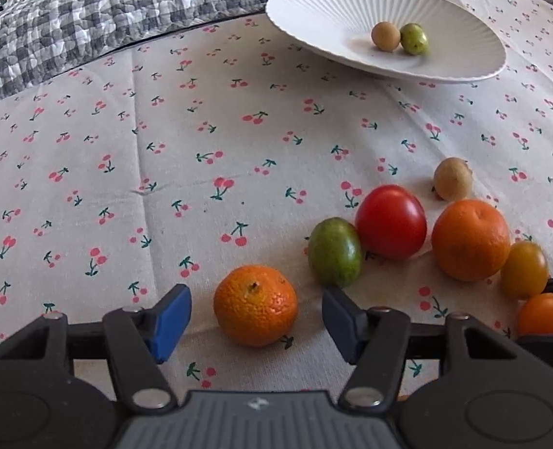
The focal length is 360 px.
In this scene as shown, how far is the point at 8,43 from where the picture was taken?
302mm

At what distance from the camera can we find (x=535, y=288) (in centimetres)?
15.2

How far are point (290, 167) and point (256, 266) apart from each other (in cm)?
8.8

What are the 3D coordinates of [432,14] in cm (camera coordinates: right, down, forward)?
(16.7, -21.5, 30.5)

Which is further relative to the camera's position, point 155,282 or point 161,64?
point 161,64

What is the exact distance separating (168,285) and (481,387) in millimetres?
158

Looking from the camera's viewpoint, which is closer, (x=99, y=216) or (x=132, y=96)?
(x=99, y=216)

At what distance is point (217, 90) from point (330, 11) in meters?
0.15

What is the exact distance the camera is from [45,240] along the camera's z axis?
7.89 inches

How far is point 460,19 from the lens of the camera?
0.29m

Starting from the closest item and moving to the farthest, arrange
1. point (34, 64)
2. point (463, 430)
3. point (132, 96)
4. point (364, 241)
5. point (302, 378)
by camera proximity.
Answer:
point (463, 430) → point (302, 378) → point (364, 241) → point (132, 96) → point (34, 64)

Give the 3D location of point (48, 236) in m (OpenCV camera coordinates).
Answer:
(-0.148, 0.010, 0.202)

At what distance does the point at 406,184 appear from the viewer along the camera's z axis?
0.21 m

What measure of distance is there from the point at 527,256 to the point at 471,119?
0.14 metres

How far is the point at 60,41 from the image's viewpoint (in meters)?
0.31

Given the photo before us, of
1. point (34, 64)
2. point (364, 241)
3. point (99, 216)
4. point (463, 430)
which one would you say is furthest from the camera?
point (34, 64)

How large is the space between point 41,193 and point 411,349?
0.26m

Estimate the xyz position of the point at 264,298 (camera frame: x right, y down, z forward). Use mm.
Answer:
(-5, 32, 151)

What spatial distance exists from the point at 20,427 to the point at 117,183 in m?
0.20

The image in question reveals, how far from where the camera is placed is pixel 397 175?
0.21 meters

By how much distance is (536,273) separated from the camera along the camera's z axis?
0.496 feet

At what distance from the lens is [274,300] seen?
0.15 m

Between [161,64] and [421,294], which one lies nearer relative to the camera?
[421,294]
